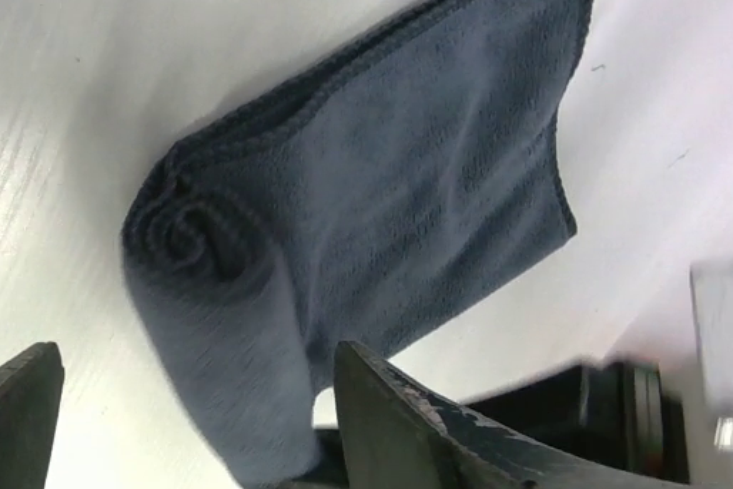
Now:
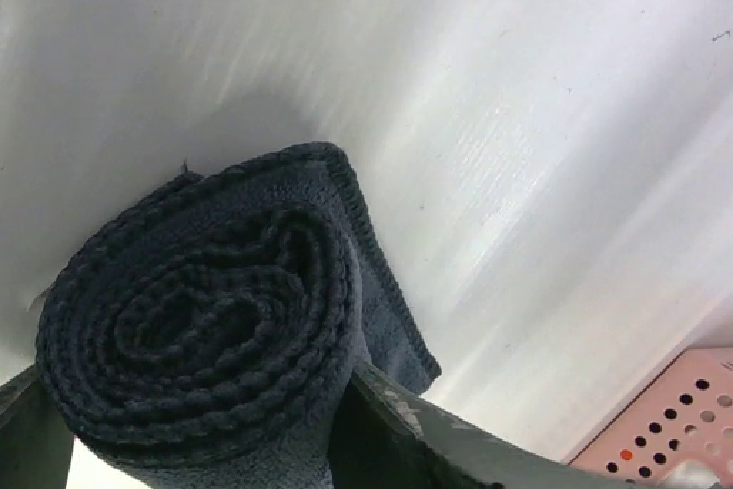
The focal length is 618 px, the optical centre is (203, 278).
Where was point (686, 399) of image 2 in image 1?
hidden
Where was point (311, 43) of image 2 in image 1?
[321, 17]
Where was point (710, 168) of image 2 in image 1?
[606, 180]
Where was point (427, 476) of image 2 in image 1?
on the gripper
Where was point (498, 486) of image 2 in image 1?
on the gripper
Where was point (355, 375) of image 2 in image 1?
on the gripper
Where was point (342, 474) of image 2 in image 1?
on the gripper
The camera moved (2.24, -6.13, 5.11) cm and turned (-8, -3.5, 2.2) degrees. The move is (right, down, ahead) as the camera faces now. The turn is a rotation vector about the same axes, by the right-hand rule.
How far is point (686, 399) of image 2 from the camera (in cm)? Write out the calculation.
Match in image 1: hidden, so can't triangulate
Estimated depth ≈ 43.0 cm
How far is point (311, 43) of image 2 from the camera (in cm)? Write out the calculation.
Match in image 1: (321, 17)
Lens distortion: small
With the camera's turn undone = (321, 17) rotated by (8, 3.5, -2.2) degrees = (358, -102)
Disparity in y = -102 - 43 = -145 px
Pixels from centre = -102 - 278 = -380 px
Depth = (focal length * move down - pixels from centre * move ahead) / disparity = (618 * (-6.13) - (-380) * 5.11) / (-145) = (-3788.34 - (-1941.8)) / (-145) = -1846.54 / (-145) = 12.7 cm
